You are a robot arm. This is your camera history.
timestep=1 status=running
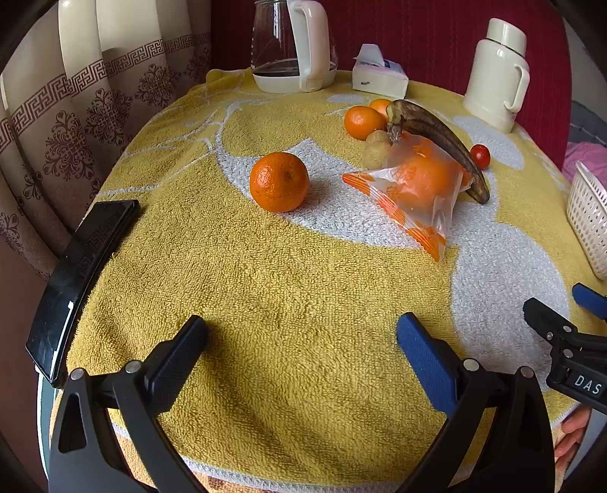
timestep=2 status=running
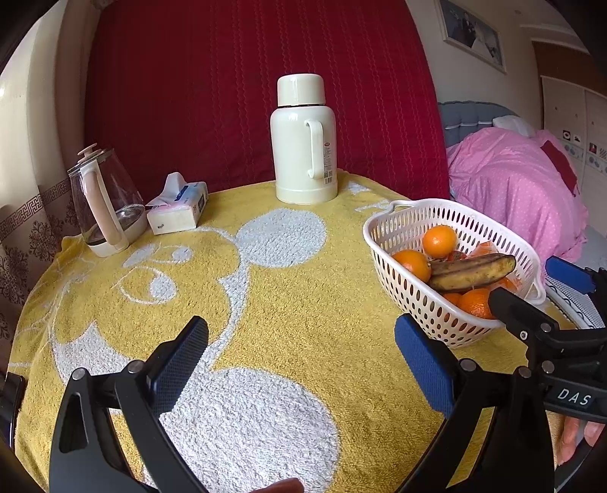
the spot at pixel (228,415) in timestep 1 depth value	0.082 m
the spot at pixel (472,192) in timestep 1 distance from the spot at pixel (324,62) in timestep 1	0.252 m
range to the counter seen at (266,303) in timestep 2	0.232 m
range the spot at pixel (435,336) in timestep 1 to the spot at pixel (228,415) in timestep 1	0.111 m
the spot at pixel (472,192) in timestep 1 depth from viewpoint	0.161 m
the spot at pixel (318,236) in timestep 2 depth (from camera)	0.329 m
